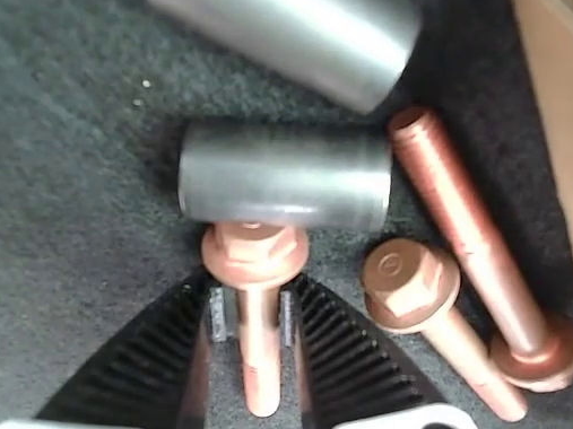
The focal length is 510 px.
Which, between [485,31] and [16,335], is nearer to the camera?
[485,31]

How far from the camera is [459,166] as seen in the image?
10.3cm

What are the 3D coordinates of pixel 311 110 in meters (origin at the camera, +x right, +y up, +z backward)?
(0.005, 0.019, -0.094)

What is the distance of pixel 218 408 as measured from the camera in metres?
0.175

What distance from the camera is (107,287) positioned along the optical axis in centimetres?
12.5

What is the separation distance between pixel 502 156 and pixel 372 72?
0.147 feet

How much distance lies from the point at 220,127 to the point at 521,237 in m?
0.078

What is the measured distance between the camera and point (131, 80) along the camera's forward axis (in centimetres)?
9.3

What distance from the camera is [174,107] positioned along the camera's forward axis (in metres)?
0.096

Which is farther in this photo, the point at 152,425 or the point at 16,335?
the point at 16,335

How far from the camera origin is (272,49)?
80mm

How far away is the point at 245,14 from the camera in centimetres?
7.7

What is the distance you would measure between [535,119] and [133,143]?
8.1 centimetres

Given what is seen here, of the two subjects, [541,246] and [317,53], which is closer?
[317,53]

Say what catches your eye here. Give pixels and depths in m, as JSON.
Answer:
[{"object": "copper bolt", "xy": [259, 358], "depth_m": 0.129}, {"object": "dark sleeve", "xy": [286, 180], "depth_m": 0.094}]

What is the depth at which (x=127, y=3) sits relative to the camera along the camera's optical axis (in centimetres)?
8.6

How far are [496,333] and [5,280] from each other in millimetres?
129

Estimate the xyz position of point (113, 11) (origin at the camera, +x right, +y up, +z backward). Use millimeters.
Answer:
(-29, 34, -86)
